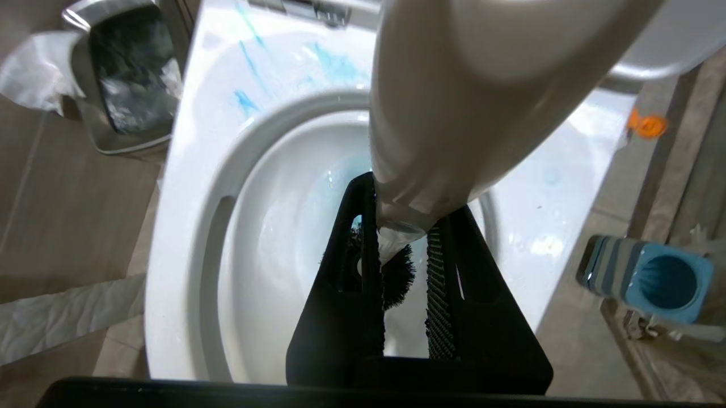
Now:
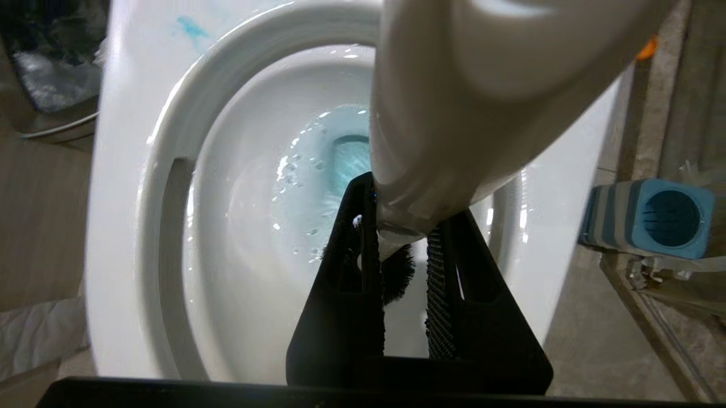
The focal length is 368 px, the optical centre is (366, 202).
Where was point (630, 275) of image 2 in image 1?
[627, 324]
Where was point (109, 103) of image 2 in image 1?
[176, 153]
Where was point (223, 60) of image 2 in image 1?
[267, 124]
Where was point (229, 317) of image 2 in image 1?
[252, 325]
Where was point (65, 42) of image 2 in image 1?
[139, 63]
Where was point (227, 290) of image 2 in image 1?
[252, 302]
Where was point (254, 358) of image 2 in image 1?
[268, 361]
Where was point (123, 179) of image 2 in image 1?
[180, 215]
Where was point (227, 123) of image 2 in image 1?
[266, 166]
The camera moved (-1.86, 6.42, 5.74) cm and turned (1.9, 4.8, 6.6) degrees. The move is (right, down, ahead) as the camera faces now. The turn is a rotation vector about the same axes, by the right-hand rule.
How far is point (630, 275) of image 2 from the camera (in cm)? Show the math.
Same point in image 1: (627, 324)
Lens distortion: small
Without the rotation = (627, 324) rotated by (-1.9, -4.8, -6.6) degrees = (598, 303)
Parallax in x = 598 - 630 = -32 px
Pixels from centre = 598 - 366 = 232 px
Depth = (focal length * move right - pixels from centre * move ahead) / parallax = (368 * (-1.86) - 232 * 5.74) / (-32) = (-684.48 - 1331.68) / (-32) = -2016.16 / (-32) = 63.0 cm
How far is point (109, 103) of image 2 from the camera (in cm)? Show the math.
Same point in image 1: (176, 153)
Lens distortion: small
Without the rotation = (176, 153) rotated by (-1.9, -4.8, -6.6) degrees = (132, 188)
Parallax in y = 188 - 103 = 85 px
Pixels from centre = 188 - 202 = -14 px
Depth = (focal length * move down - pixels from centre * move ahead) / parallax = (368 * 6.42 - (-14) * 5.74) / 85 = (2362.56 - (-80.36)) / 85 = 2442.92 / 85 = 28.7 cm
